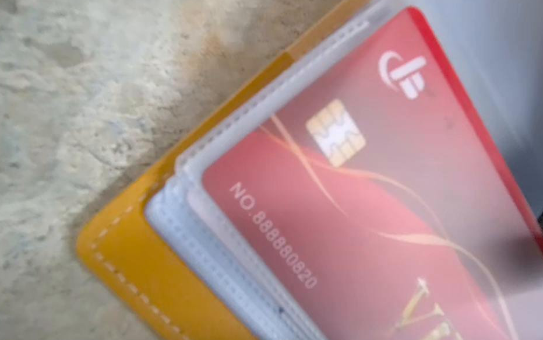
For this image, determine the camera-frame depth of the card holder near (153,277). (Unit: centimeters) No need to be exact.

8 cm

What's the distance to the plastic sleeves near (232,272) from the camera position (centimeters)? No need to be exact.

8 cm

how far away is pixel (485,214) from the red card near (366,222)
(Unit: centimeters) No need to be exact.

3 cm

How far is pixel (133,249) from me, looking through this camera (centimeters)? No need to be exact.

8 cm

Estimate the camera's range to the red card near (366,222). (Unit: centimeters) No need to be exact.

8 cm

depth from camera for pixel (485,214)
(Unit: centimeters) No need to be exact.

8 cm

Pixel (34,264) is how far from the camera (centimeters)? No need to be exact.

8 cm

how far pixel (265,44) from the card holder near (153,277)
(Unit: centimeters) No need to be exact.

6 cm

